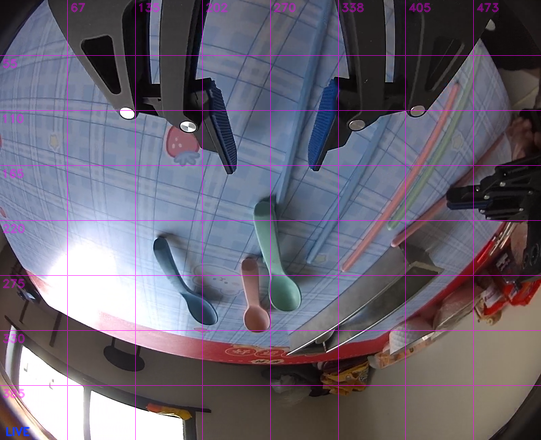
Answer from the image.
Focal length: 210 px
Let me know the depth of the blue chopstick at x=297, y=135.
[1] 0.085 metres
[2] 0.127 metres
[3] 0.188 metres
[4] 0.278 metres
[2] 0.127 metres
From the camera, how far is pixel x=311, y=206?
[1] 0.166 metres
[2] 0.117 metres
[1] 0.166 metres
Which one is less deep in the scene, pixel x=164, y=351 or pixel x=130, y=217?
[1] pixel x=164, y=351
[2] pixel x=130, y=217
[2] pixel x=130, y=217
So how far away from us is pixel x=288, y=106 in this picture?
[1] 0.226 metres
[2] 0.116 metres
[2] 0.116 metres
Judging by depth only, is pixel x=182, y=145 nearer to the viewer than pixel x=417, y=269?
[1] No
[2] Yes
[2] Yes
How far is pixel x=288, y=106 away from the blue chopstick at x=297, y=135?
0.020 metres.
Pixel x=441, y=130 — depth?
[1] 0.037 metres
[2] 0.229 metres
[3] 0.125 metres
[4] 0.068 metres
[3] 0.125 metres
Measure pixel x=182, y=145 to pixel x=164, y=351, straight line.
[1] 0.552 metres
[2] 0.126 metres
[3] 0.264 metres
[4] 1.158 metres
[1] 0.552 metres
